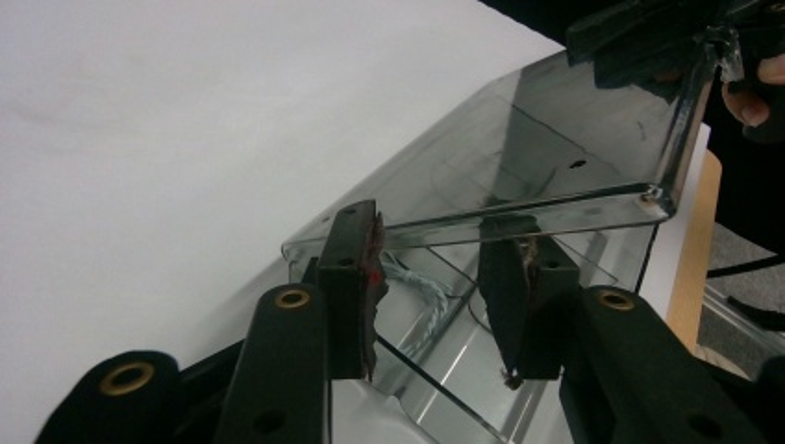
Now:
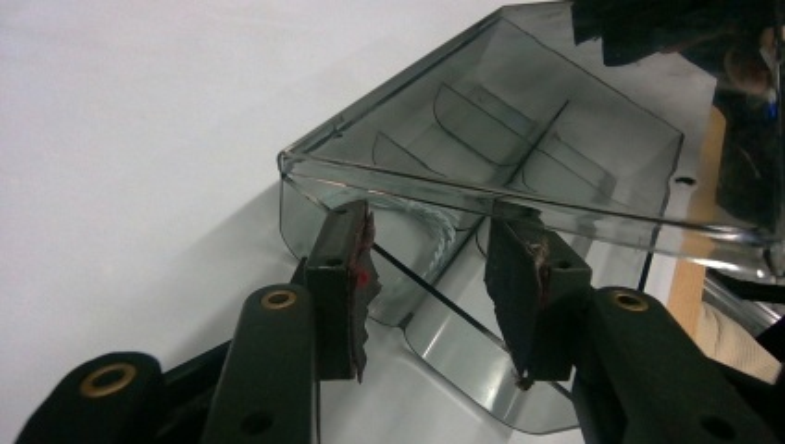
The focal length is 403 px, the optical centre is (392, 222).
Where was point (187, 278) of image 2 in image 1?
[208, 350]
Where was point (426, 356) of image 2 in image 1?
[420, 422]
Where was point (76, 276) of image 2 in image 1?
[113, 351]
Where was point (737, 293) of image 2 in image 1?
[759, 322]
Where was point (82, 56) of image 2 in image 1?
[119, 143]
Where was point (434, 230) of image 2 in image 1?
[429, 298]
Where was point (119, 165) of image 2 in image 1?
[150, 245]
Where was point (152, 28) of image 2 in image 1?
[179, 112]
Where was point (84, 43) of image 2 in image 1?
[121, 131]
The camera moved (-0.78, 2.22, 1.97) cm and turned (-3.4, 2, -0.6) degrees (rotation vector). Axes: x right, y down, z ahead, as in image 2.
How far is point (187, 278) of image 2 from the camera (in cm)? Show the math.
In image 1: (208, 350)
Lens distortion: small
With the camera's turn undone = (208, 350) rotated by (3.4, -2, 0.6) degrees = (193, 324)
Parallax in y = 324 - 278 = 46 px
Pixels from centre = 324 - 222 = 102 px
Depth = (focal length × move down - pixels from centre × move ahead) / parallax = (403 × 2.22 - 102 × 1.97) / 46 = (894.66 - 200.94) / 46 = 693.72 / 46 = 15.1 cm
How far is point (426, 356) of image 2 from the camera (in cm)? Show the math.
In image 1: (420, 422)
Lens distortion: small
With the camera's turn undone = (420, 422) rotated by (3.4, -2, 0.6) degrees = (403, 393)
Parallax in y = 393 - 356 = 37 px
Pixels from centre = 393 - 222 = 171 px
Depth = (focal length × move down - pixels from centre × move ahead) / parallax = (403 × 2.22 - 171 × 1.97) / 37 = (894.66 - 336.87) / 37 = 557.79 / 37 = 15.1 cm
